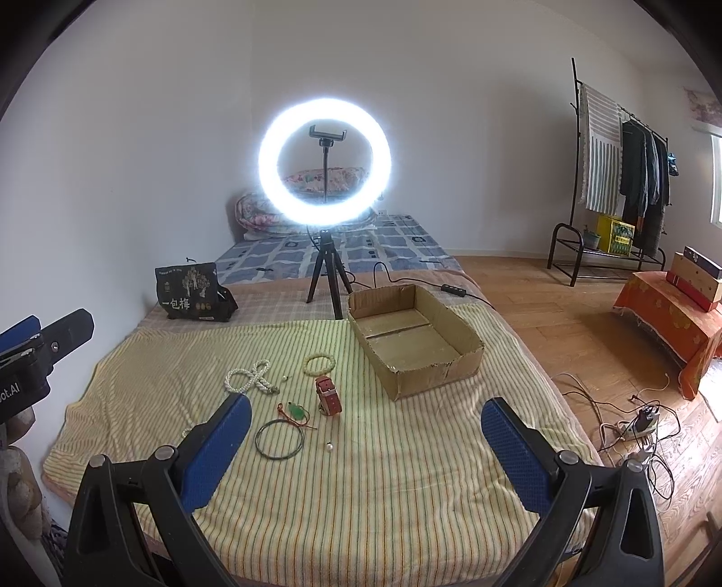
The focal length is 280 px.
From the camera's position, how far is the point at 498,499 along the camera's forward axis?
0.25 meters

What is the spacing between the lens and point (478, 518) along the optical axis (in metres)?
0.24

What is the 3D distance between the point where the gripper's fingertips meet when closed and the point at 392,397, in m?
0.29

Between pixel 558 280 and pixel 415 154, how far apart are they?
1319mm

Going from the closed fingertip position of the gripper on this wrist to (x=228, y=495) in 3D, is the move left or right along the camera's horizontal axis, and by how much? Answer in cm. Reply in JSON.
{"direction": "left", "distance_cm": 17.3}

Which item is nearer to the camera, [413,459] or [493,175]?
[413,459]

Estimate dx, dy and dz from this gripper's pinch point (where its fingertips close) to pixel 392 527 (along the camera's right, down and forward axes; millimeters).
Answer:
(31, 201, 112)

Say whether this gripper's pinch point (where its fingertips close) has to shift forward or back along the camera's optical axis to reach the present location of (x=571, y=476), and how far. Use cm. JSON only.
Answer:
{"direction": "back", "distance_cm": 7.9}

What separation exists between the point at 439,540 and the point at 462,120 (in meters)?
2.08

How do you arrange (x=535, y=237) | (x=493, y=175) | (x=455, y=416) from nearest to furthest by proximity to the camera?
1. (x=455, y=416)
2. (x=493, y=175)
3. (x=535, y=237)

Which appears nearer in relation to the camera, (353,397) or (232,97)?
(353,397)

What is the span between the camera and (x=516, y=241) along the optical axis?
6.302 ft

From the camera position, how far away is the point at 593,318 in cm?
117.1

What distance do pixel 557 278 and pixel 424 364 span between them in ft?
5.79

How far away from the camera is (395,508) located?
263 mm

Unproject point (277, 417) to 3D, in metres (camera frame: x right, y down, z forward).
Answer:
(-0.130, 0.155, 0.383)

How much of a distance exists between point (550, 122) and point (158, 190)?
2.46 meters

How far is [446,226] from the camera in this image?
1.88 meters

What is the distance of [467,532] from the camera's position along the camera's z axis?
0.732 ft

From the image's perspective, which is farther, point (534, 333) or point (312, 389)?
point (534, 333)

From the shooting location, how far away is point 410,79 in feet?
4.29

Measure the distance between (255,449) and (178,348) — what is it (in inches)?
13.75

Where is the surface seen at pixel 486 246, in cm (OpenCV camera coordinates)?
(94.6, -52.4, 195.2)

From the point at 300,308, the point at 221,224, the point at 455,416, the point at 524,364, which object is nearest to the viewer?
the point at 455,416

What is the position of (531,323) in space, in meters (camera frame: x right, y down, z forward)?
(0.808, 0.041, 1.164)

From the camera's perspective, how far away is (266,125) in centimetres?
142.4
